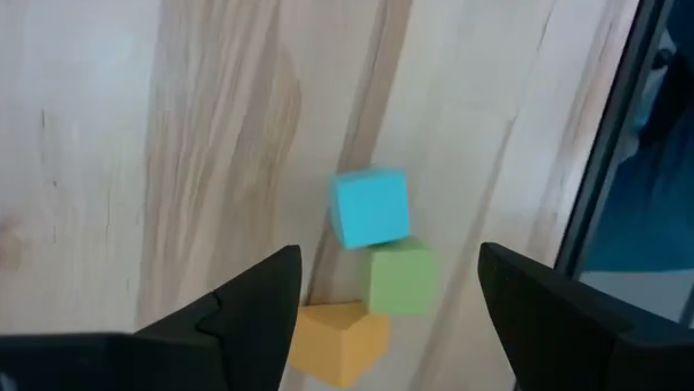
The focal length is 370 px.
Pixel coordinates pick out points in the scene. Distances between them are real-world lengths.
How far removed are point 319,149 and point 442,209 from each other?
0.238 feet

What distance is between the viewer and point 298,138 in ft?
0.568

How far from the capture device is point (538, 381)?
0.077 m

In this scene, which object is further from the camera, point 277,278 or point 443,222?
point 443,222

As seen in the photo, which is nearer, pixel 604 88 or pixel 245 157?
pixel 245 157

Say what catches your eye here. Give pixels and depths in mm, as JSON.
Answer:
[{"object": "light blue cube", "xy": [370, 208], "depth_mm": 155}, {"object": "orange block", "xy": [338, 342], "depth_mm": 166}, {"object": "green cube", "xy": [401, 278], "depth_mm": 161}]

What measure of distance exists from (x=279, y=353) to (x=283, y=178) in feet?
0.330

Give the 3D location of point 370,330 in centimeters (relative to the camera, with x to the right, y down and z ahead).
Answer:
(1.2, 6.7, 18.1)

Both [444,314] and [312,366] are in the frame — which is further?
[444,314]

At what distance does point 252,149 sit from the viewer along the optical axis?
0.170 meters

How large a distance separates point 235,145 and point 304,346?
99 millimetres

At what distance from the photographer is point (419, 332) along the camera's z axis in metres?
0.204

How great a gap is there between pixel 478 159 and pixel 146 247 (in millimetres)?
168

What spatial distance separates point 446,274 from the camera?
0.202m

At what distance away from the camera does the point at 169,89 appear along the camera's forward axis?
6.24 inches

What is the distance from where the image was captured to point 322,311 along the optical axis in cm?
18.2

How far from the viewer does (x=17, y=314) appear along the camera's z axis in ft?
0.529

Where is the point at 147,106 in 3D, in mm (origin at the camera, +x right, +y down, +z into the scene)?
(-84, -37, 158)
